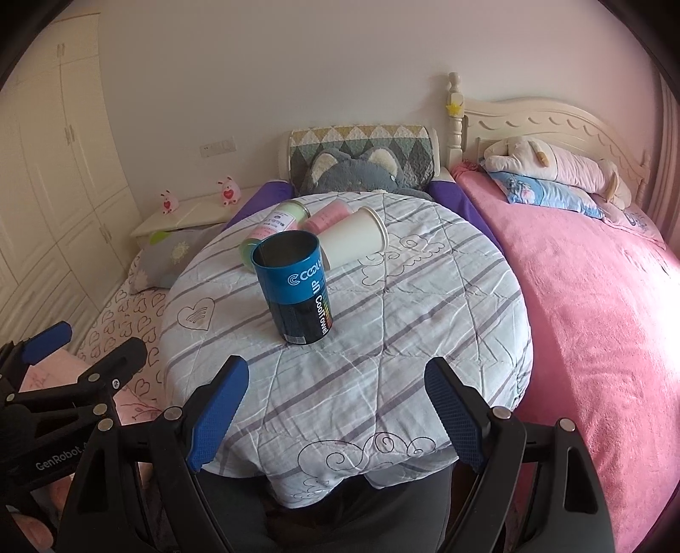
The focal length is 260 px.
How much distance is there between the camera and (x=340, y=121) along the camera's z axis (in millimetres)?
1136

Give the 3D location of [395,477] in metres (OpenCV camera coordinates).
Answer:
(0.077, 0.236, 0.266)

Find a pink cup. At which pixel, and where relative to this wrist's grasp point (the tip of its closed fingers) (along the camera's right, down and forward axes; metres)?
(327,216), offset (-0.013, -0.153, 0.270)

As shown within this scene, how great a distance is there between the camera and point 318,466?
0.198 metres

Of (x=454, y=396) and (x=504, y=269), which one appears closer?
(x=454, y=396)

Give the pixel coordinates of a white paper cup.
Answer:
(355, 238)

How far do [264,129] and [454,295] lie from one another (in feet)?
4.486

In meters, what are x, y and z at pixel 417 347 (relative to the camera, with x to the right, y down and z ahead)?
(0.087, 0.059, 0.264)

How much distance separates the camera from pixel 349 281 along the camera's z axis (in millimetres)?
359

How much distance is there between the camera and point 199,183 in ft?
4.776

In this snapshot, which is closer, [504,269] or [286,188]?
[504,269]

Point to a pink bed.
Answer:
(595, 297)

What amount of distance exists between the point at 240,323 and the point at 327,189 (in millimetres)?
850

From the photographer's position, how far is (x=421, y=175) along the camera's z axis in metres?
1.040

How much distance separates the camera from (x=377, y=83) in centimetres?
97.0

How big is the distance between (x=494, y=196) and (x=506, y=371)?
36.60 inches

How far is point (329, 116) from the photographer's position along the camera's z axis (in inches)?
44.31

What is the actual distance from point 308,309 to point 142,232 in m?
1.630

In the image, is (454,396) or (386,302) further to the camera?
(386,302)

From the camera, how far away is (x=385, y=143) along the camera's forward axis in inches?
40.52
